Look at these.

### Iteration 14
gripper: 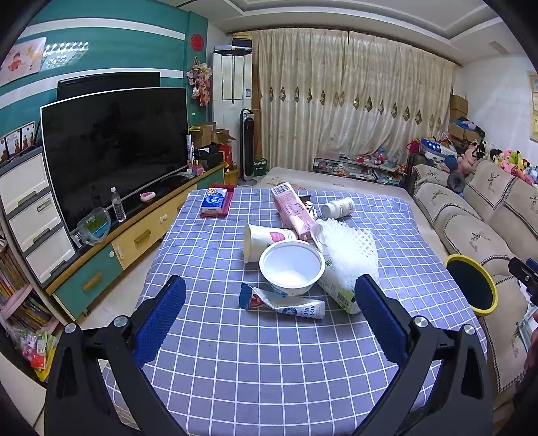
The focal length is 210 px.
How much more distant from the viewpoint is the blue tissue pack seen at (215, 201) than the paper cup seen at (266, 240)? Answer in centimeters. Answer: ~17.8 cm
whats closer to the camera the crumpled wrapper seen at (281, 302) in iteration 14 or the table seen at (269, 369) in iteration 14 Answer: the table
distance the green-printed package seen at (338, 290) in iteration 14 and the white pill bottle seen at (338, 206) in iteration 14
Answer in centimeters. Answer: ~26.3 cm

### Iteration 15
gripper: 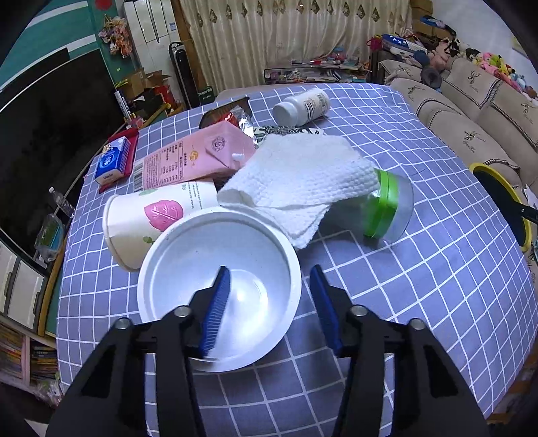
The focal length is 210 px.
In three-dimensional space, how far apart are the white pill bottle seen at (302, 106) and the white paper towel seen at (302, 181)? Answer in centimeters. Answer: ~16.4 cm

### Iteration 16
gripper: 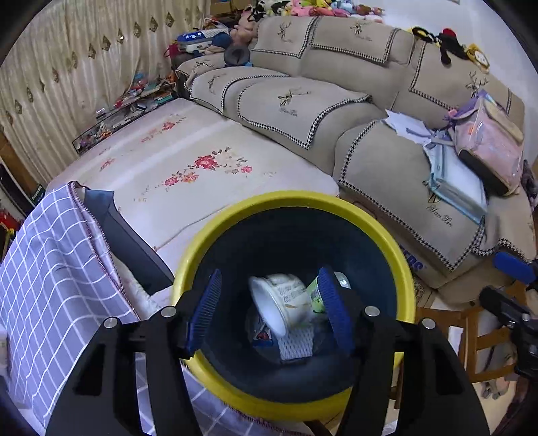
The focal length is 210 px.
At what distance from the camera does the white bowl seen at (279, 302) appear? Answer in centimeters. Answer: ~23.6 cm
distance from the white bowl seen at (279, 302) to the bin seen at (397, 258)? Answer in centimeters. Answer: ~14.4 cm
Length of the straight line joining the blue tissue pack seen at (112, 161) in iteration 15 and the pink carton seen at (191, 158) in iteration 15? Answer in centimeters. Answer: ~21.3 cm

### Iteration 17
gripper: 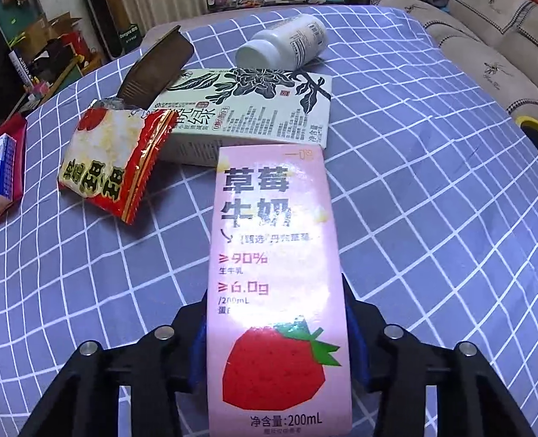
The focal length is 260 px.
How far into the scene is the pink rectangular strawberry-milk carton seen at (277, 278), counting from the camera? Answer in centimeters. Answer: ~8.9 cm
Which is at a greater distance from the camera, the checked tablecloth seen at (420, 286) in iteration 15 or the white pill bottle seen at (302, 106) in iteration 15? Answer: the white pill bottle
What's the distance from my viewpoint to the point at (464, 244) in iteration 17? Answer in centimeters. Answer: ~12.7 cm
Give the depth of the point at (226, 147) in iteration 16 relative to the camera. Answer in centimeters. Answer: ~109.8 cm
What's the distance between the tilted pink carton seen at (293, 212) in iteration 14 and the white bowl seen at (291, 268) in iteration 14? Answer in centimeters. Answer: ~10.4 cm
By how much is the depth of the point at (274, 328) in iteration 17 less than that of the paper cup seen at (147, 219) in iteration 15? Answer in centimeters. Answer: 3.7 cm
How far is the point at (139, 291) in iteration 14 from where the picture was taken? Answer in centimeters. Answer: ~111.3 cm
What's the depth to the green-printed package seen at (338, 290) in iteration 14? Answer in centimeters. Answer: ~26.8 cm
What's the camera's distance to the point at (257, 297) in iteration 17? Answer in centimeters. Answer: ~8.6 cm
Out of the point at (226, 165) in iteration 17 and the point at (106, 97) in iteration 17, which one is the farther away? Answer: the point at (106, 97) in iteration 17
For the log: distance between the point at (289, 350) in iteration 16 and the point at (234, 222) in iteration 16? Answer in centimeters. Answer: ~26.2 cm
